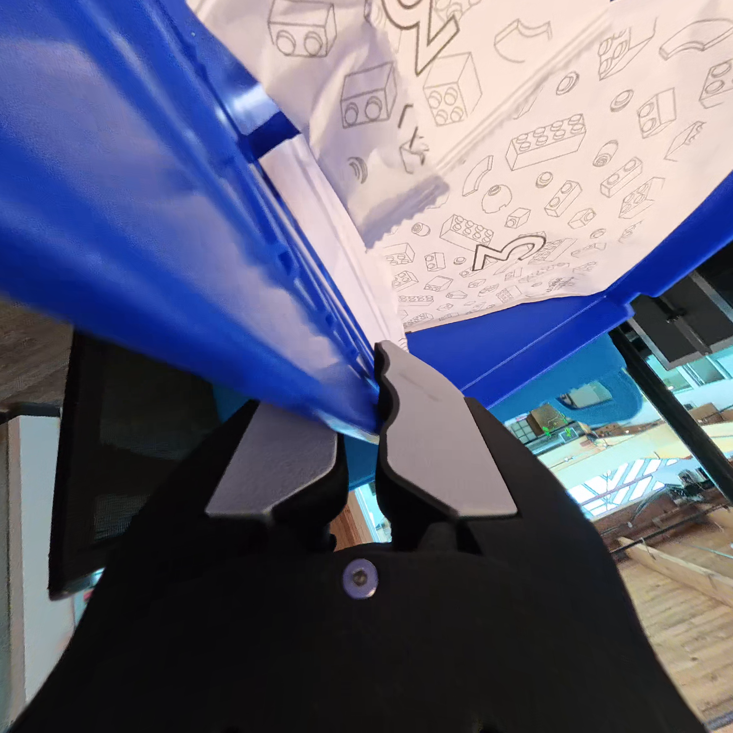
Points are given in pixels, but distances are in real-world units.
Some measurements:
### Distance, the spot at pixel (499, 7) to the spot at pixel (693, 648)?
about 485.3 centimetres

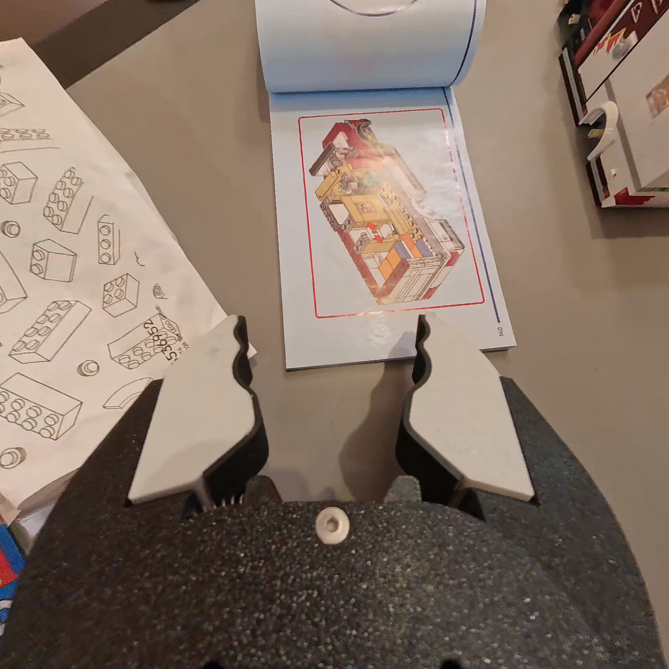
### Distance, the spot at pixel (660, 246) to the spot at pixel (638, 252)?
about 1.6 centimetres

